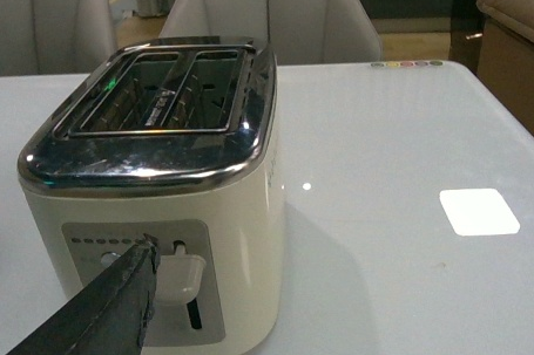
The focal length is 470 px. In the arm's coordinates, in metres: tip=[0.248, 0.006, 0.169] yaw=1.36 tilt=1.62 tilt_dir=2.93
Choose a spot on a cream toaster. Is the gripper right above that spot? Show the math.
Cream toaster: at (162, 203)
Going straight down, the gripper lands: below the picture
Error right in the picture ~ -0.082 m
Error up in the picture ~ 0.131 m
Picture right, in the arm's axes = (cos(yaw), sin(yaw)) = (cos(1.36), sin(1.36)) = (0.209, 0.978)
Picture up, in the arm's axes = (-sin(yaw), cos(yaw)) = (-0.978, 0.209)
Move = error right * picture right + error up * picture up = -0.082 * (0.209, 0.978) + 0.131 * (-0.978, 0.209) = (-0.145, -0.053) m
Target = tip + move = (0.248, 0.006) + (-0.145, -0.053) = (0.103, -0.047) m
Length of the move = sqrt((-0.145)**2 + (-0.053)**2) = 0.154 m
Lined up (within 0.02 m)? 0.154 >= 0.02, so no
